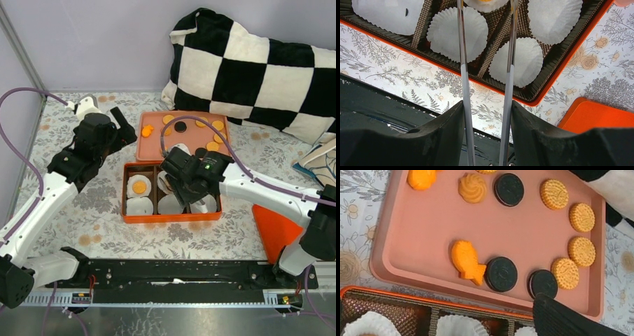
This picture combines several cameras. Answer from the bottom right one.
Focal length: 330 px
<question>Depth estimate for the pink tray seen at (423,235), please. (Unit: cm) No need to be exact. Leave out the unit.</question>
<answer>40</answer>
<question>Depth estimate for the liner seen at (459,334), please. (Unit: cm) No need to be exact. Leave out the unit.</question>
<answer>41</answer>
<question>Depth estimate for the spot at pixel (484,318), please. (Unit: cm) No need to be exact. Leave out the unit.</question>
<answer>41</answer>
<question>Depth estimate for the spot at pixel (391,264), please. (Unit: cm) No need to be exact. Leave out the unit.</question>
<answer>37</answer>
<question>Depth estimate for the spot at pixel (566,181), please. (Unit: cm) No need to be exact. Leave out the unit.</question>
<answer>54</answer>
